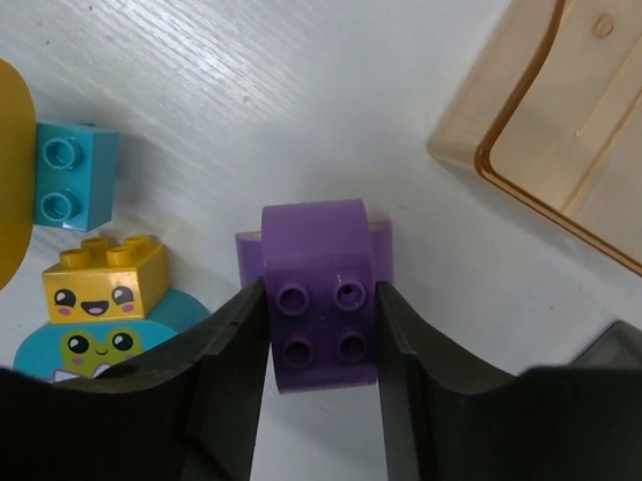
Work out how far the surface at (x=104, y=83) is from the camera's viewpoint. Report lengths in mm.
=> 169 millimetres
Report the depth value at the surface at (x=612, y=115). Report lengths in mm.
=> 178 millimetres
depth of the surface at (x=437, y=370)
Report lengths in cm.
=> 7.5 centimetres
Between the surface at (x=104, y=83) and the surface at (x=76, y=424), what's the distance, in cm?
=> 15.4 centimetres
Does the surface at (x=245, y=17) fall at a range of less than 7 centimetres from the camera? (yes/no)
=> No
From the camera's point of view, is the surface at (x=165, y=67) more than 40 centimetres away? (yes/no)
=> No
